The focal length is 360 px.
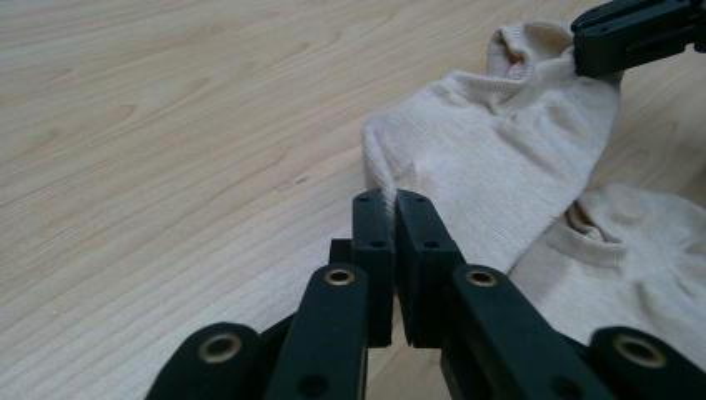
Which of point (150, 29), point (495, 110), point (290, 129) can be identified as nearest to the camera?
point (495, 110)

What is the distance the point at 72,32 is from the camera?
271 millimetres

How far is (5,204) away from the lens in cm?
17.2

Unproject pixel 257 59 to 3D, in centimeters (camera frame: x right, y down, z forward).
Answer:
(-7.1, -10.4, 26.5)

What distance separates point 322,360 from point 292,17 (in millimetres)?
318

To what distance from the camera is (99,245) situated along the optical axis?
16.1 centimetres

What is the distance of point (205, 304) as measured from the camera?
0.487ft

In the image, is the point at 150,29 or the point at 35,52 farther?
the point at 150,29

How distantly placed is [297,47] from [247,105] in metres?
0.08

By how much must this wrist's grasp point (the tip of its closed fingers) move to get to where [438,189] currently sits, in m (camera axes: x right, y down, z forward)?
(0.022, -0.012, 0.019)

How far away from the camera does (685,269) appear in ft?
0.56

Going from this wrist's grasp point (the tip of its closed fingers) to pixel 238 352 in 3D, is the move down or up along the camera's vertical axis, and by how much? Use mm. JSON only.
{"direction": "down", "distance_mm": 17}

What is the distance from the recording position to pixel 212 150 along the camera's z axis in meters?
0.20

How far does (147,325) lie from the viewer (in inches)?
5.57

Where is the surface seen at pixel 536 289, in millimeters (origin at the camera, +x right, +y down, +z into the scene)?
(82, 39, 160)

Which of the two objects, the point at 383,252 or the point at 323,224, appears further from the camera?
the point at 323,224

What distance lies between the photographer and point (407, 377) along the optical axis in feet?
0.45

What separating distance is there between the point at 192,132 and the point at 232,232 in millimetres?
78

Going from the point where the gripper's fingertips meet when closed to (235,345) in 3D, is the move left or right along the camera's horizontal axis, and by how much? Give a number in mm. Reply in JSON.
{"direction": "left", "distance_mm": 29}

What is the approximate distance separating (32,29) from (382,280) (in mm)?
343

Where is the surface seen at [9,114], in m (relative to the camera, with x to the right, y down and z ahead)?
(-0.202, -0.051, 0.210)

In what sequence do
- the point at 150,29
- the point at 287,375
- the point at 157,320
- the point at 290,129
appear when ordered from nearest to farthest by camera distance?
the point at 287,375
the point at 157,320
the point at 290,129
the point at 150,29

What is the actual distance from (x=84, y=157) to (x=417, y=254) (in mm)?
201

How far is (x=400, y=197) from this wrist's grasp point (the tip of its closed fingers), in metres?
0.02

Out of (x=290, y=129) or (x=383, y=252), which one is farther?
(x=290, y=129)

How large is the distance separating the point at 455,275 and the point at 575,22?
0.17 m

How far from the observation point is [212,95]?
23.5cm
